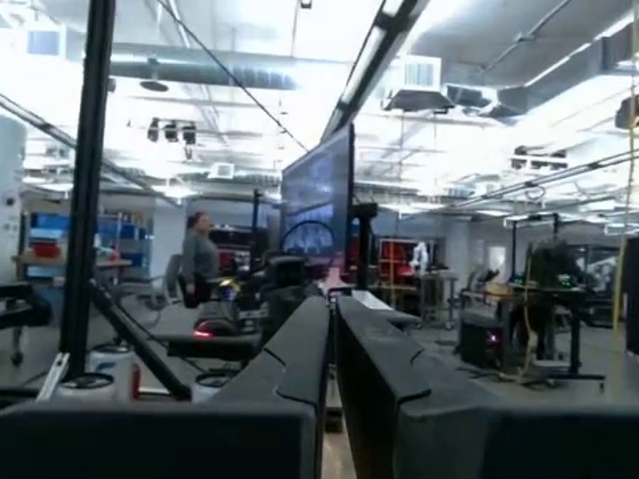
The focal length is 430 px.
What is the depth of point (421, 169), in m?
5.139
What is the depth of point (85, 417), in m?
0.035
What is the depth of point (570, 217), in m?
5.287
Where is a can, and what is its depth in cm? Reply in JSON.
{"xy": [91, 387], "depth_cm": 43.6}
